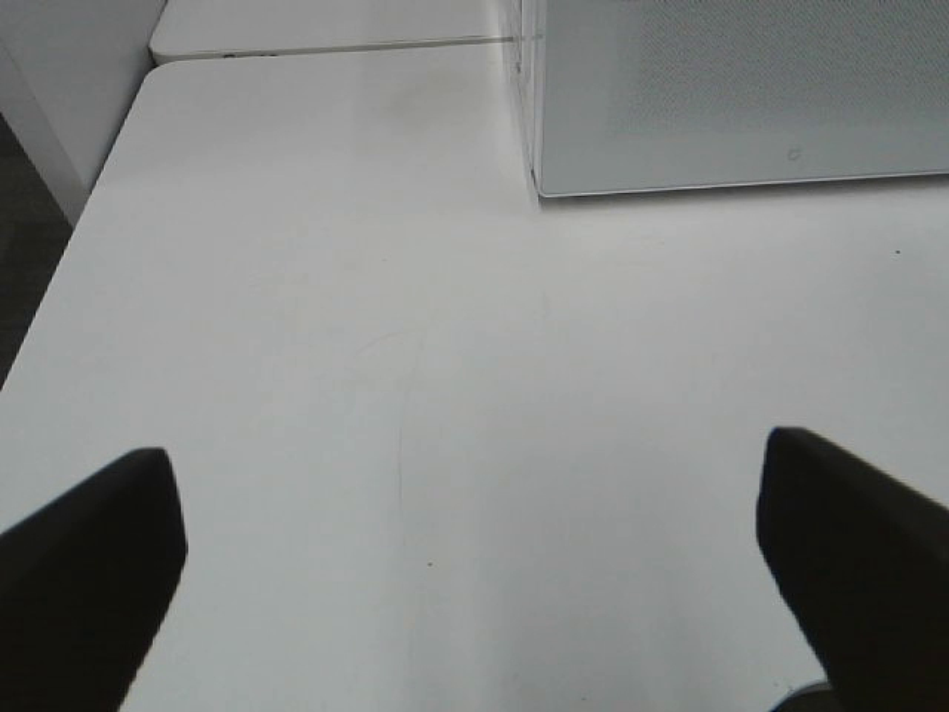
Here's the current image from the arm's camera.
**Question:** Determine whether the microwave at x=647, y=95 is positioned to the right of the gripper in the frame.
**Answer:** Yes.

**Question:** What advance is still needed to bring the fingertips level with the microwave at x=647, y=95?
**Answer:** The microwave at x=647, y=95: 382 millimetres.

